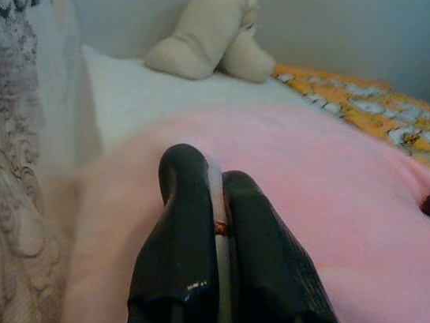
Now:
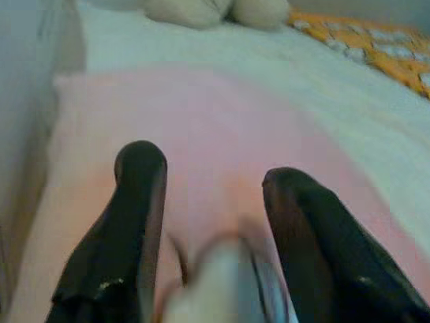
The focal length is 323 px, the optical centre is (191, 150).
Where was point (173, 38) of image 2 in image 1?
[168, 88]
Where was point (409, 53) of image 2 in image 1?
[381, 109]
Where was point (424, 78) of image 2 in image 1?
[393, 135]
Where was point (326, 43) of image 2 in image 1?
[307, 97]
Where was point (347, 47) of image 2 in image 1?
[325, 101]
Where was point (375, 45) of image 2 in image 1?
[351, 100]
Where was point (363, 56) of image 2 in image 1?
[339, 110]
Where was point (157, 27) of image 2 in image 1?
[154, 77]
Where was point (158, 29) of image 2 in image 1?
[155, 79]
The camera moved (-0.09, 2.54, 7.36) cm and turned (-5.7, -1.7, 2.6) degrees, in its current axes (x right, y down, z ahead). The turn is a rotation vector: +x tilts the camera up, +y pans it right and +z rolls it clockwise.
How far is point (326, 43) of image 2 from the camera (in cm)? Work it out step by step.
In image 1: (307, 97)
Lens distortion: small
Corrected for the turn = (307, 97) rotated by (5.7, 1.7, -2.6) degrees = (317, 57)
Shift in y = 57 - 43 = 14 px
Pixels from centre = 57 - 150 = -93 px
Depth = (focal length × move down - pixels from centre × move ahead) / shift = (323 × 2.54 - (-93) × 7.36) / 14 = (820.42 - (-684.48)) / 14 = 1504.9 / 14 = 107.5 cm
